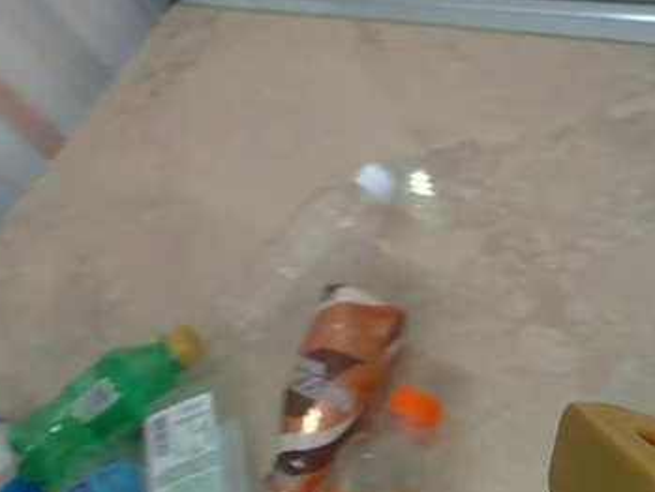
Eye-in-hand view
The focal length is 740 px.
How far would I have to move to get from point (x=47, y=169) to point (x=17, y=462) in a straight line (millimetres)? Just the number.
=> 383
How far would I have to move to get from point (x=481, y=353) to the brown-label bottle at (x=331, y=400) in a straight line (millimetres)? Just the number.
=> 105
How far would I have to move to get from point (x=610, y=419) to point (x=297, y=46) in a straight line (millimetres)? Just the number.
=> 703
